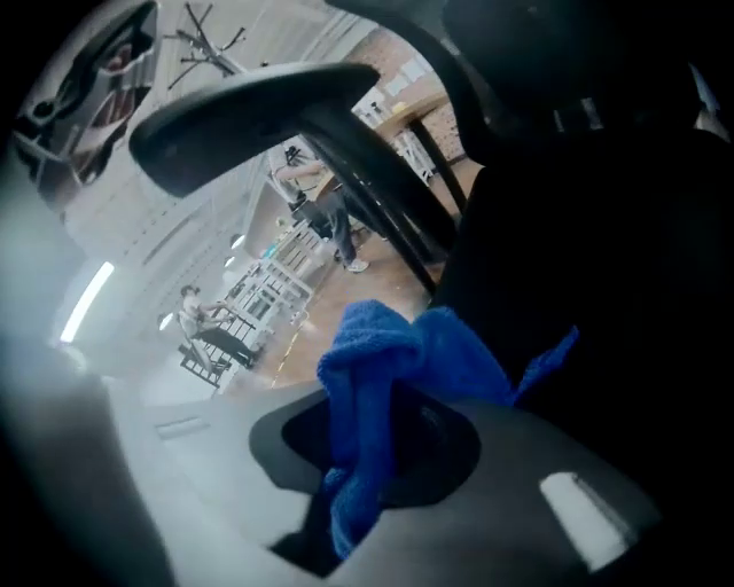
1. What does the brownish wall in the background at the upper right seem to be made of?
It seems to be made of brick.
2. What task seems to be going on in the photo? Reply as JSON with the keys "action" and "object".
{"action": "handling", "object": "blue cloth"}
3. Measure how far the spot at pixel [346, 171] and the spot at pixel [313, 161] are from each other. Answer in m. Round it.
0.90 metres
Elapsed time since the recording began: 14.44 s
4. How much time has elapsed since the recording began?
14.44 s
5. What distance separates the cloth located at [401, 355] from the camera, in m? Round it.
0.09 metres
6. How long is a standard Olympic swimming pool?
50 metres
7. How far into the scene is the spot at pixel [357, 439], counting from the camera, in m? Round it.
0.08 metres
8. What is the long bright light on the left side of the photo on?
the ceiling
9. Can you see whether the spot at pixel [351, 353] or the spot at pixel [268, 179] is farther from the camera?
The spot at pixel [268, 179]
